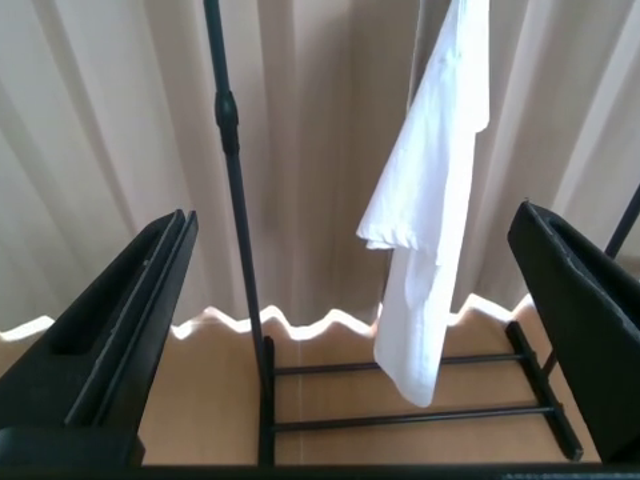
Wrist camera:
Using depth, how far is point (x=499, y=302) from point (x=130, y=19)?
~127 cm
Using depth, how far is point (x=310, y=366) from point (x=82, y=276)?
~71 cm
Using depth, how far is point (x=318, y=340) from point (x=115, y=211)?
~70 cm
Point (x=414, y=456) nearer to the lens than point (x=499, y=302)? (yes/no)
Yes.
